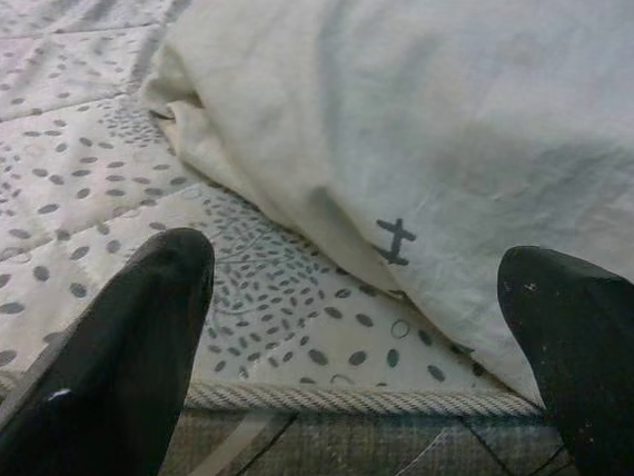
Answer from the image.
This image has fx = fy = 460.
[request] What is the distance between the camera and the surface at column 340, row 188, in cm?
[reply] 18.5 centimetres
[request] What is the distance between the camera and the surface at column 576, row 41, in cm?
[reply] 15.7 centimetres
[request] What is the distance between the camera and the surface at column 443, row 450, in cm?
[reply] 18.7 centimetres
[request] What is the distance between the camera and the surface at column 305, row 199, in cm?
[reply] 19.5 centimetres
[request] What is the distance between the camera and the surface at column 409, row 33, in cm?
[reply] 17.5 centimetres
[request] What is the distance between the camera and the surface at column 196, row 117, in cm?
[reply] 24.7 centimetres
